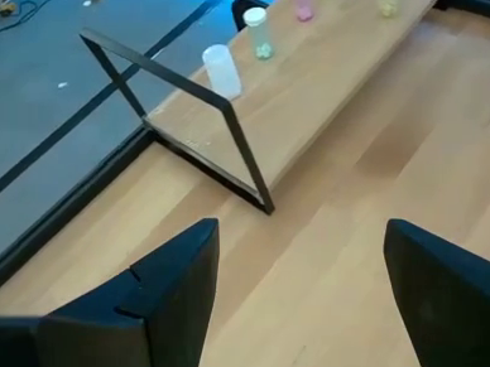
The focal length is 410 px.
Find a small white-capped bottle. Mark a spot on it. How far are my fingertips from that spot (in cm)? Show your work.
Where the fingertips would meet: pixel (302, 244), depth ≈ 11.0 cm
Small white-capped bottle: pixel (255, 13), depth ≈ 48.7 cm
Ahead = object depth − fingertip depth = 48.7 − 11.0 = 37.7 cm
Right of the fingertips ≈ -2.0 cm
Down from the fingertips ≈ -21.0 cm
Distance = √(ahead² + right² + down²) = √(37.7² + (-2.0)² + (-21.0)²) = 43.2 cm
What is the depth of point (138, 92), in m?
1.870
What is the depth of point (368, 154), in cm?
47.1
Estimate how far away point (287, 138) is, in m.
0.451
